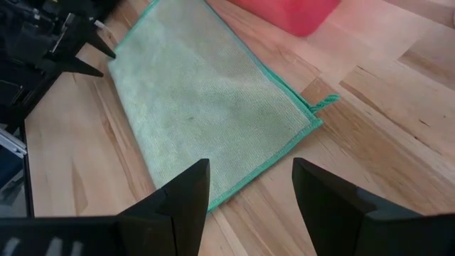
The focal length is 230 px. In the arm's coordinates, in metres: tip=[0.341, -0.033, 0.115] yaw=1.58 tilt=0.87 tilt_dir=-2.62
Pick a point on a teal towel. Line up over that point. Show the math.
Teal towel: pixel (214, 109)
Where the gripper would land: (311, 192)
Offset right in the picture ≈ -0.104 m
Offset up in the picture ≈ 0.104 m
Picture right, in the arm's axes = (cos(yaw), sin(yaw)) = (cos(1.58), sin(1.58)) = (-0.009, 1.000)
Picture up, in the arm's axes = (-sin(yaw), cos(yaw)) = (-1.000, -0.009)
Move = offset right · picture right + offset up · picture up = -0.104 · (-0.009, 1.000) + 0.104 · (-1.000, -0.009) = (-0.103, -0.105) m
Target = tip + move = (0.341, -0.033) + (-0.103, -0.105) = (0.238, -0.138) m
Length of the move = √((-0.103)² + (-0.105)²) = 0.147 m
Lined up already (within 0.02 m)? 0.147 ≥ 0.02, so no
